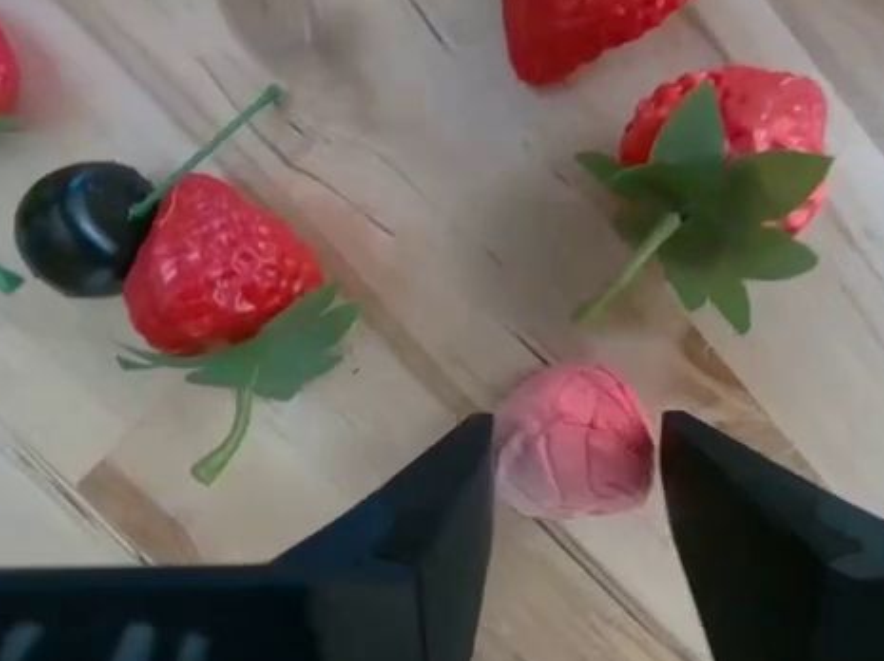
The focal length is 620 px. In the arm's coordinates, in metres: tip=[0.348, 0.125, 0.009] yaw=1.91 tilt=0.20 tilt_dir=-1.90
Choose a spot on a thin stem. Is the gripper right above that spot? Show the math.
Thin stem: pixel (4, 276)
Going straight down, the gripper lands at: (586, 437)
Offset right in the image: about -0.119 m
Offset up in the image: about 0.025 m
Image right, in the arm's axes = (cos(yaw), sin(yaw)) = (cos(1.91), sin(1.91)) = (-0.333, 0.943)
Image up, in the arm's axes = (-sin(yaw), cos(yaw)) = (-0.943, -0.333)
Move = offset right * image right + offset up * image up = -0.119 * (-0.333, 0.943) + 0.025 * (-0.943, -0.333) = (0.016, -0.121) m
Goal = tip + move = (0.348, 0.125) + (0.016, -0.121) = (0.364, 0.004) m
Length of the move = sqrt(0.016^2 + (-0.121)^2) = 0.122 m
Lined up (within 0.02 m)? 0.122 >= 0.02, so no
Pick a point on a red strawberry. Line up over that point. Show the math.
Red strawberry: pixel (565, 23)
Going straight down, the gripper lands at: (586, 437)
Offset right in the image: about -0.004 m
Offset up in the image: about 0.068 m
Image right, in the arm's axes = (cos(yaw), sin(yaw)) = (cos(1.91), sin(1.91)) = (-0.333, 0.943)
Image up, in the arm's axes = (-sin(yaw), cos(yaw)) = (-0.943, -0.333)
Move = offset right * image right + offset up * image up = -0.004 * (-0.333, 0.943) + 0.068 * (-0.943, -0.333) = (-0.063, -0.026) m
Goal = tip + move = (0.348, 0.125) + (-0.063, -0.026) = (0.285, 0.099) m
Length of the move = sqrt((-0.063)^2 + (-0.026)^2) = 0.068 m
Lined up already (within 0.02 m)? 0.068 >= 0.02, so no
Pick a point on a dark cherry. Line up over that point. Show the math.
Dark cherry: pixel (80, 238)
Going straight down, the gripper lands at: (586, 437)
Offset right in the image: about -0.089 m
Offset up in the image: about 0.034 m
Image right, in the arm's axes = (cos(yaw), sin(yaw)) = (cos(1.91), sin(1.91)) = (-0.333, 0.943)
Image up, in the arm's axes = (-sin(yaw), cos(yaw)) = (-0.943, -0.333)
Move = offset right * image right + offset up * image up = -0.089 * (-0.333, 0.943) + 0.034 * (-0.943, -0.333) = (-0.002, -0.095) m
Goal = tip + move = (0.348, 0.125) + (-0.002, -0.095) = (0.346, 0.030) m
Length of the move = sqrt((-0.002)^2 + (-0.095)^2) = 0.095 m
Lined up already (within 0.02 m)? 0.095 >= 0.02, so no
